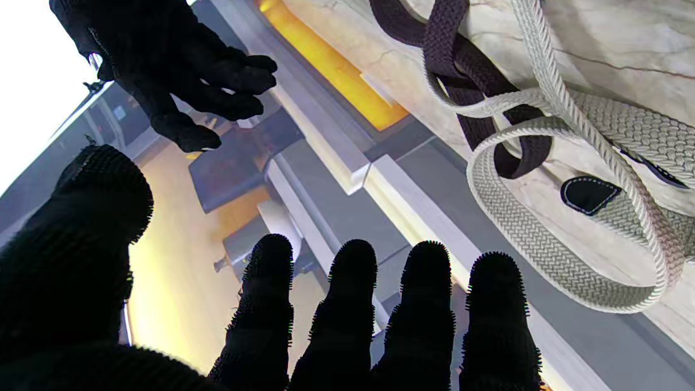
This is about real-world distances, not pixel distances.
The Euclidean distance from point (x=215, y=294) to point (x=272, y=288) measures 0.50 m.
Relative to the camera, point (x=272, y=288) sits at a depth of 0.12 m.
Seen from the camera, point (x=180, y=130) lies at a depth of 0.24 m.
From where the picture was taken, point (x=215, y=294) is about 0.56 m away.
In this image, the depth of point (x=101, y=70) is roughly 0.23 m.
The camera sees point (x=254, y=230) at a depth of 0.60 m.
Measured from the camera, the closer of point (x=653, y=335) and point (x=13, y=91) is point (x=653, y=335).
The straight-line distance between point (x=653, y=335) and point (x=101, y=70) is 0.58 m.
